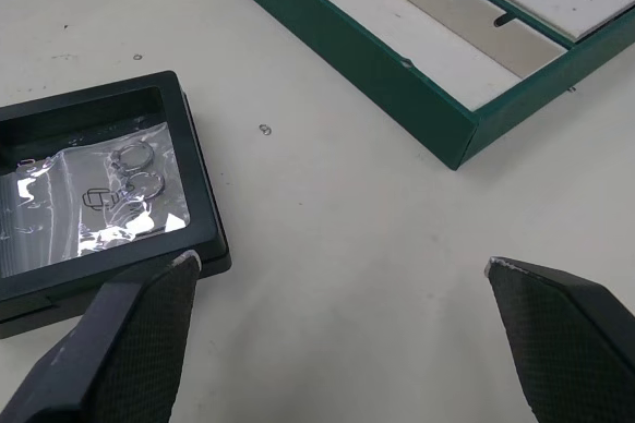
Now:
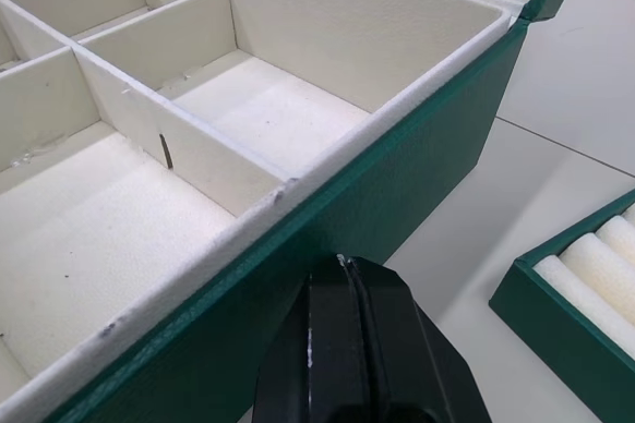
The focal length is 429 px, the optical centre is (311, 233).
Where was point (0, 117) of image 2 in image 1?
out of view
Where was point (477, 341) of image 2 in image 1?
out of view
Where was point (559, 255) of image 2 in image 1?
out of view
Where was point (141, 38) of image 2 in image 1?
out of view
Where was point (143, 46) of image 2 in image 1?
out of view
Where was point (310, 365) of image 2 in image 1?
on the gripper
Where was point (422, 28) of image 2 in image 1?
out of view
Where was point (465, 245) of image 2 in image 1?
out of view
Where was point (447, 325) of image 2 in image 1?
out of view
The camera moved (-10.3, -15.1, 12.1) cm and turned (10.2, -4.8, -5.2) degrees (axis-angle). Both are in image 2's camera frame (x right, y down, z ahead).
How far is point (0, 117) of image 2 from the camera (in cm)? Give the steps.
Match in image 1: out of view, so can't triangulate
Depth by eye ≈ 15.9 cm
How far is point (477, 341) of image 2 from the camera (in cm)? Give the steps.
Match in image 1: out of view, so can't triangulate
Depth by eye ≈ 12.7 cm
